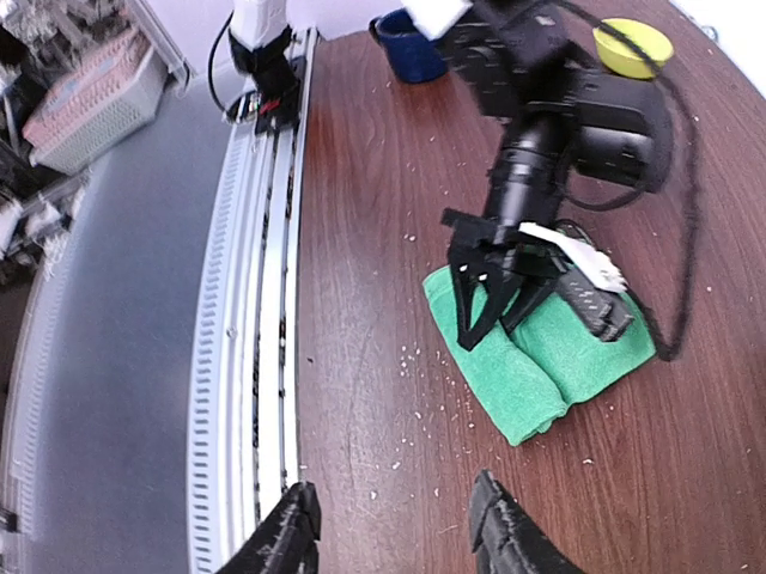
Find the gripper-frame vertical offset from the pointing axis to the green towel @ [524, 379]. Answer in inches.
3.4 inches down.
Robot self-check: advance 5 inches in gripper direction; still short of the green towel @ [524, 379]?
Yes.
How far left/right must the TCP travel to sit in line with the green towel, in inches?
3.8 inches right.
